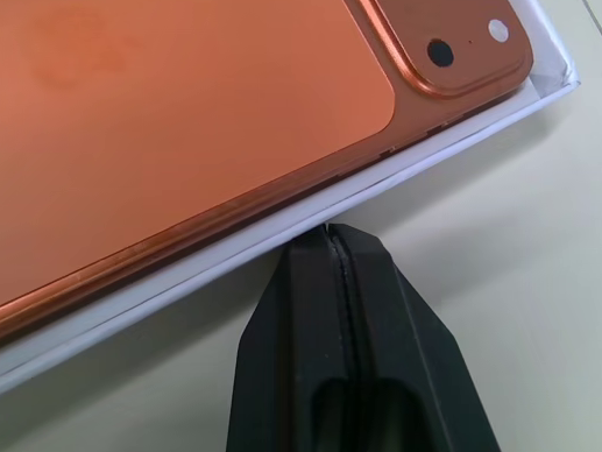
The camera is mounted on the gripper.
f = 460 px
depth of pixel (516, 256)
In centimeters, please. ~12.9 cm.
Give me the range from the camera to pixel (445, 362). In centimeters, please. ~6.4 cm.
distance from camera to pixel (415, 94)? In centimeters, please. ~9.6 cm.
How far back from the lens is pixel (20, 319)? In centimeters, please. ~6.6 cm.
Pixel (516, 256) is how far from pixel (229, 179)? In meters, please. ~0.090 m.
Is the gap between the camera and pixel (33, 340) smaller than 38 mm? Nope.
